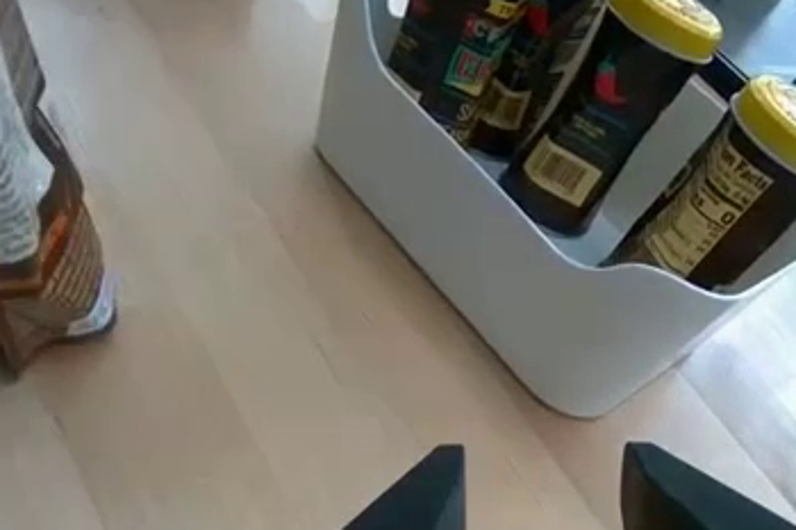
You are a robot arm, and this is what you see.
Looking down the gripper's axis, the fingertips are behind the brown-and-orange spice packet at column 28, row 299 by 3.4 inches.
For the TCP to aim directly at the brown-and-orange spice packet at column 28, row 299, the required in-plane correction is 5.0 inches to the left and 0.1 inches up.
